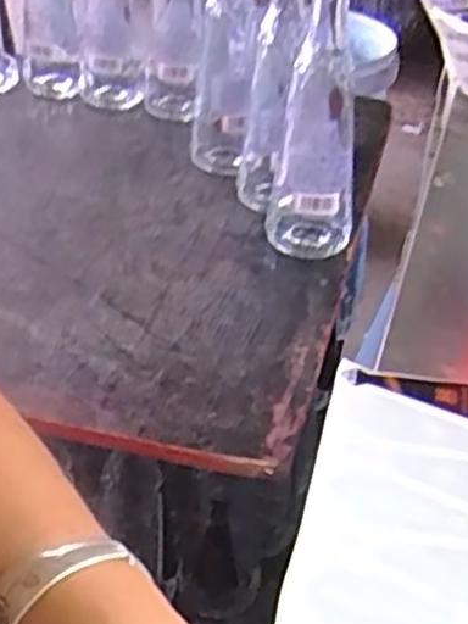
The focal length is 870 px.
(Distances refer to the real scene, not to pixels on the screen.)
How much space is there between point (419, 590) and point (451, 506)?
6.2cm

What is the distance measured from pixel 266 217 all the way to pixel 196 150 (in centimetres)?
13.9

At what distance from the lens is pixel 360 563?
1.331ft

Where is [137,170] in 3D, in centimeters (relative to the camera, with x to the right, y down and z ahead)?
(-9.3, -13.5, 85.5)

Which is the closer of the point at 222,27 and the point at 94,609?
the point at 94,609

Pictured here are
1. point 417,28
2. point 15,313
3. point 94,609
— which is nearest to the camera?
point 94,609

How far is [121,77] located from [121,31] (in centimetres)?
5.8

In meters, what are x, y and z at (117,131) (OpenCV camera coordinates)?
(-0.120, -0.184, 0.922)

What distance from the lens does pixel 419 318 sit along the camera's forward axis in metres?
0.58

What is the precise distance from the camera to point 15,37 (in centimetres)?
96.5

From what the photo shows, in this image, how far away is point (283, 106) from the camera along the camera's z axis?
0.71 m

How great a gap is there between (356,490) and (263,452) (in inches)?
3.62

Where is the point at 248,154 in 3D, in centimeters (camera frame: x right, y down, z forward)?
(1.2, -13.9, 80.0)

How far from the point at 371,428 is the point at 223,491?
7.06 inches

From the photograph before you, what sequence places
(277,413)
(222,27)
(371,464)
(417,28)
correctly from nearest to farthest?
1. (371,464)
2. (277,413)
3. (222,27)
4. (417,28)

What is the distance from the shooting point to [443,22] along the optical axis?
1018 millimetres

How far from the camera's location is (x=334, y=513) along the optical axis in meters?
0.43

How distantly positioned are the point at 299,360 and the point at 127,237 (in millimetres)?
204

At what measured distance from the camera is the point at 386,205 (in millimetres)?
2069

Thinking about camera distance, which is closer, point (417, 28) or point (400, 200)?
point (400, 200)

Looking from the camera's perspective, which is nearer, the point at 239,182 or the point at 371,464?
the point at 371,464

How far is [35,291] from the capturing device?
0.68 m

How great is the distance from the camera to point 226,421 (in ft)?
1.82
